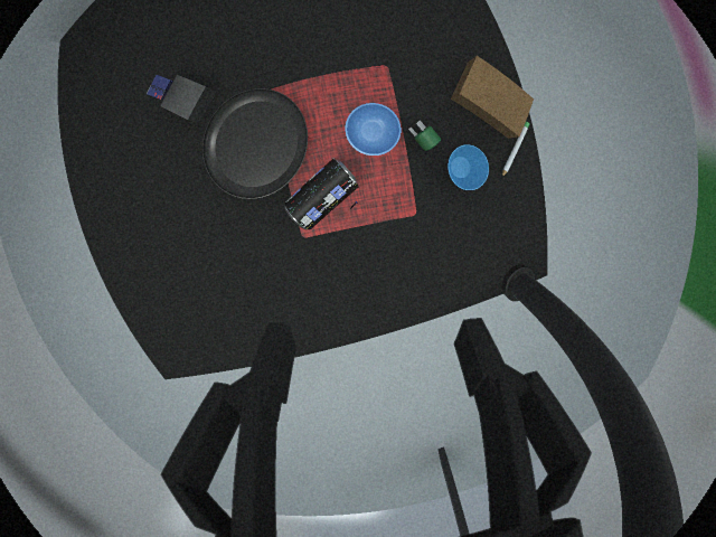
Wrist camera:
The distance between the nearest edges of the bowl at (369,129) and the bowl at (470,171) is 0.09 metres.
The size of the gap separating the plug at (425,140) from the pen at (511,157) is 0.16 metres.
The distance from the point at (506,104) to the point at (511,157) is 0.11 metres.
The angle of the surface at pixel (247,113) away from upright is 90°.
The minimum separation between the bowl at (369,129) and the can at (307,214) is 0.03 metres.
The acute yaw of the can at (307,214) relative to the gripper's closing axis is 40°.
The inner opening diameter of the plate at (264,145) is 0.20 metres.
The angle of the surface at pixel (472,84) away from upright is 89°.
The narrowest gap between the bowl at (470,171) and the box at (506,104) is 0.07 metres.
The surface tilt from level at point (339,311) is 0°.
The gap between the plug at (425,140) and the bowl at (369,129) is 0.02 metres.
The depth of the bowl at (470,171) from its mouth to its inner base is 0.04 metres.
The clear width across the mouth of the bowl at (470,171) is 0.08 metres.
